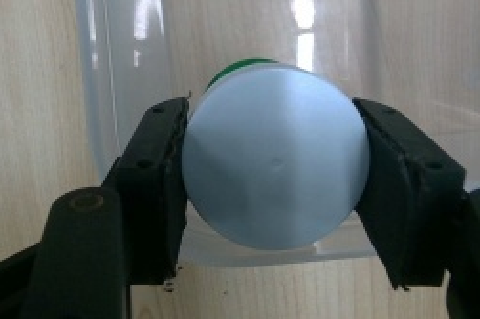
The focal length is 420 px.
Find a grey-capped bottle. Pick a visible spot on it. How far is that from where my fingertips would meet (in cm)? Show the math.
Where the fingertips would meet: at (265, 129), depth ≈ 11.2 cm
Grey-capped bottle: at (278, 167), depth ≈ 8.7 cm
Forward = object depth - fingertip depth = 8.7 - 11.2 = -2.5 cm
Right of the fingertips ≈ 0.1 cm
Down from the fingertips ≈ 0.7 cm
Straight-line distance = √(forward² + right² + down²) = √((-2.5)² + 0.1² + 0.7²) = 2.6 cm
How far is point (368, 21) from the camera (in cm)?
19.8
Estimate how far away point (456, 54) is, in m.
0.20
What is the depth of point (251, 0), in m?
0.20
